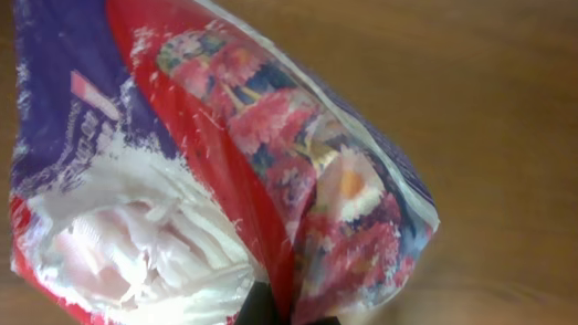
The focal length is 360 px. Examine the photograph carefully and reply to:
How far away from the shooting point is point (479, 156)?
1.401 ft

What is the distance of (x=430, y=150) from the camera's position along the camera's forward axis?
1.334 feet

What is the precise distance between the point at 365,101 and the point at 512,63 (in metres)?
0.215

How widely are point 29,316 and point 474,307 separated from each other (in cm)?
45.6

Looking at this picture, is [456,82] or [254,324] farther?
[456,82]

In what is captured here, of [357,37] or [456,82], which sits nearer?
[357,37]

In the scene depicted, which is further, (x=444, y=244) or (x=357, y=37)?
(x=444, y=244)

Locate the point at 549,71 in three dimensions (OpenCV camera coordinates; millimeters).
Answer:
(342, -119, 459)

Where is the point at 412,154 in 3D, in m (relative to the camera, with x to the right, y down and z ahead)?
(0.138, -0.009, 0.400)

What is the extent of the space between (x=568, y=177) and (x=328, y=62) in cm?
36.8

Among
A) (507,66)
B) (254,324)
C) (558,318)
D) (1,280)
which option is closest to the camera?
(254,324)

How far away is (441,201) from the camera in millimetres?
412

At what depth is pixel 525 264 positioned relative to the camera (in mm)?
451

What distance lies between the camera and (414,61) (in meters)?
0.399

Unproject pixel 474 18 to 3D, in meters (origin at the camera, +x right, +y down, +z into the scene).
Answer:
(0.224, -0.174, 0.423)

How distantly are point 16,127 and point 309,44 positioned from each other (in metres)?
0.270

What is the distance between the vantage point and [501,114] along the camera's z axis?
1.430 feet

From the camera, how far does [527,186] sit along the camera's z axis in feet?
1.475

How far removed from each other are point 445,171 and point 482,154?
58 mm

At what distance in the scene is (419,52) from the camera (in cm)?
40.1

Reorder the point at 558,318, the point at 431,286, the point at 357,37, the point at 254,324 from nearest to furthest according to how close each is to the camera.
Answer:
the point at 254,324, the point at 357,37, the point at 431,286, the point at 558,318

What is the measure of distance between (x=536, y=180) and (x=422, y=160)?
17.6 centimetres

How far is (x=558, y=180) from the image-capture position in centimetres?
46.6
